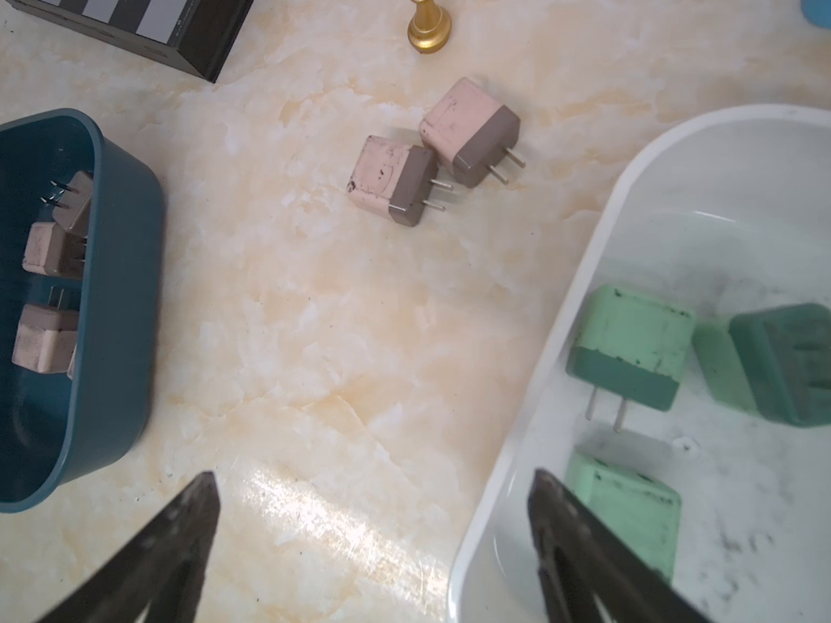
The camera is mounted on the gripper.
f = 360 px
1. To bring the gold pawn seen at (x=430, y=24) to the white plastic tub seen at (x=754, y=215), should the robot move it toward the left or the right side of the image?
Right.
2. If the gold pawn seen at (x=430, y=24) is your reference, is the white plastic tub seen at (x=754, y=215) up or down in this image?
Down.
